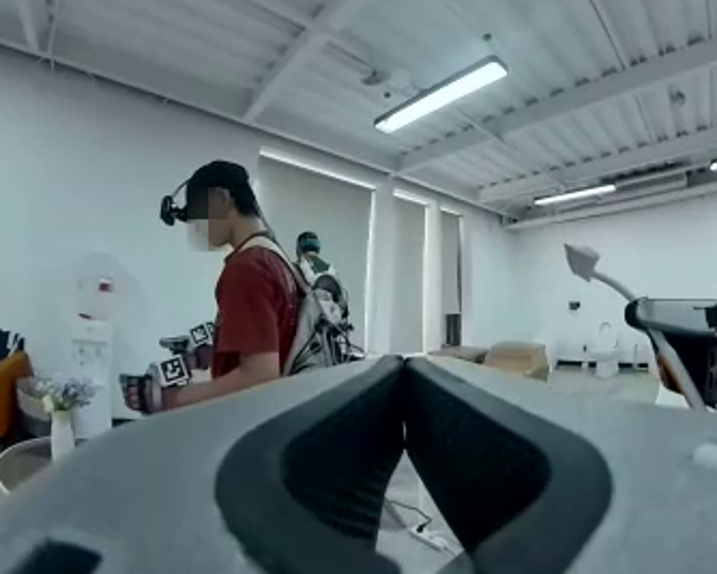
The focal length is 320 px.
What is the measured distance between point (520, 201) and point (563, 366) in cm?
279.1

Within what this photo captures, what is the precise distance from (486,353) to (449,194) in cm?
224.4

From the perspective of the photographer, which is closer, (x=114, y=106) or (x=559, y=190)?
(x=114, y=106)

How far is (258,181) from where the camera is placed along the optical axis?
313.7 cm

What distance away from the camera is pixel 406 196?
4.32 meters

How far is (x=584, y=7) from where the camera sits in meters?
1.18

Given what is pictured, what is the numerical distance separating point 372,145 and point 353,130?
1.319 ft

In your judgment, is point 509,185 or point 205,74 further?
point 509,185

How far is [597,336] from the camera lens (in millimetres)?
4370

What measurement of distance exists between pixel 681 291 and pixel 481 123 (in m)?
3.86

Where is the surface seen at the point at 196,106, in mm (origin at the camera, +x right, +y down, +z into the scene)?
(-1506, -1511, 2471)

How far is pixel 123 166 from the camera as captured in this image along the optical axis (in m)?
2.32

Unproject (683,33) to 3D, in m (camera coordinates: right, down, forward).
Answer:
(2.261, -1.603, 1.097)

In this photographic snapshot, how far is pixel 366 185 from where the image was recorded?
3.94m

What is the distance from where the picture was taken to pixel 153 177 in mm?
2478

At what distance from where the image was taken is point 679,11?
3.115ft

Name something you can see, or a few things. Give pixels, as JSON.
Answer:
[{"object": "squeegee", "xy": [591, 271]}]

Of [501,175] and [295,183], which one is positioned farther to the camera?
[501,175]
